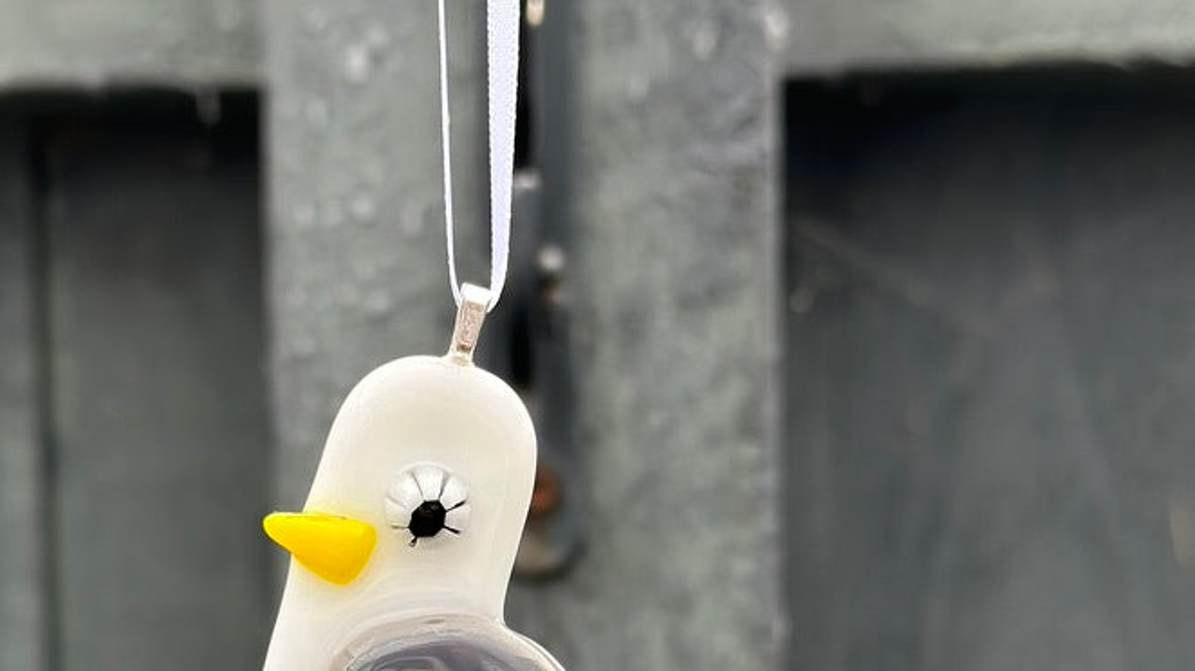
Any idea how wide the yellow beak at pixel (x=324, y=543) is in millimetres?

8 millimeters

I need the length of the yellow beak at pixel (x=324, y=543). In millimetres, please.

14 millimeters

